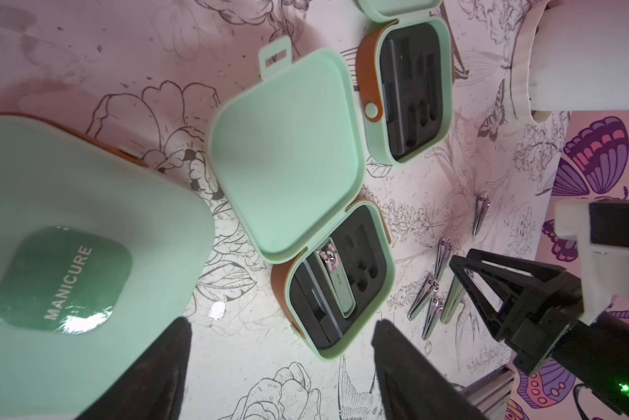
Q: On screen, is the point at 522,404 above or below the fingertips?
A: below
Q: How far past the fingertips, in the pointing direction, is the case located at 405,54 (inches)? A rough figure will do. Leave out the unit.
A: 7
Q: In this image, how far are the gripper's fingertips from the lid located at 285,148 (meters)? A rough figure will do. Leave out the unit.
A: 0.10
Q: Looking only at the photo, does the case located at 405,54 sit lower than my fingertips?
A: no
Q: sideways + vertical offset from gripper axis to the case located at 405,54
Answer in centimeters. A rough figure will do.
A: 10 to the right, then 8 up
